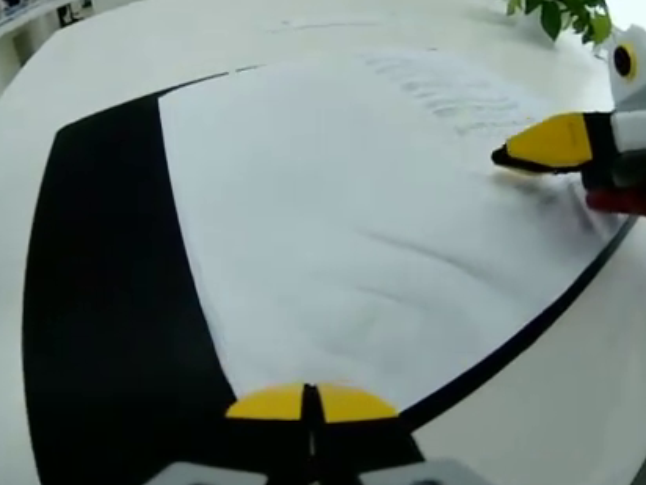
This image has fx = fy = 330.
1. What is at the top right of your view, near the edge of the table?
Those are the green leaves of a plant.
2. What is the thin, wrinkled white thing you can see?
It looks like a sheet of thin paper or cloth with some creases in it.
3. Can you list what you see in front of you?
I see a white tabletop, a black flat item, a wrinkled white sheet, some green leaves, and yellow-and-black gripper parts.
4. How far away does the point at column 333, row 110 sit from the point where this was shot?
9.3 inches.
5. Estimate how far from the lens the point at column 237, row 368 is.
The point at column 237, row 368 sits about 4.9 inches away.
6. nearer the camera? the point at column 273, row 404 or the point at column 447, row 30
Should be the point at column 273, row 404.
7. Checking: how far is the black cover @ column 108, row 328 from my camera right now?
Approximately 5.1 inches.
